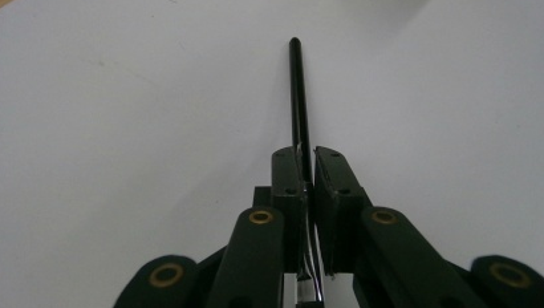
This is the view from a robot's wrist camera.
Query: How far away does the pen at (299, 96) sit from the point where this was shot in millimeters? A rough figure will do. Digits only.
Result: 155
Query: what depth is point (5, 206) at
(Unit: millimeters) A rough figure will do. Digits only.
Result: 143
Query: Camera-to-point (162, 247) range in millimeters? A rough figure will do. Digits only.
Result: 130
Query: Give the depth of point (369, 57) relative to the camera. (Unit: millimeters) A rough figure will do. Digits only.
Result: 167
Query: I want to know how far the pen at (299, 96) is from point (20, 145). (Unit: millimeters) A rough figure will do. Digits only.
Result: 153
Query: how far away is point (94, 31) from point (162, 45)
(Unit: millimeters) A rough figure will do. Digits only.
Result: 50
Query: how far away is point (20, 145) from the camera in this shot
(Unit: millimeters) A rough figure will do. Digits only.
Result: 157
